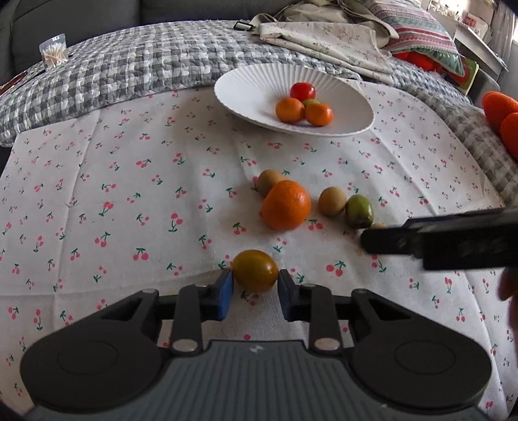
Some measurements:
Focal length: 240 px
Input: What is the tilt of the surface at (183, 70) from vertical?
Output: around 53 degrees
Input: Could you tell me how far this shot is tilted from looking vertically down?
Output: around 37 degrees
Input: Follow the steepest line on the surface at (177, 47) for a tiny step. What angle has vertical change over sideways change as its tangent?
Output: around 12 degrees
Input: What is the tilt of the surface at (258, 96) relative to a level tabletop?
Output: around 22 degrees
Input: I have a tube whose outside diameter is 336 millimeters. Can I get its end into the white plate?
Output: no
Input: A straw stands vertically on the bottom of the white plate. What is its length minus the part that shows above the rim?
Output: around 35 millimeters
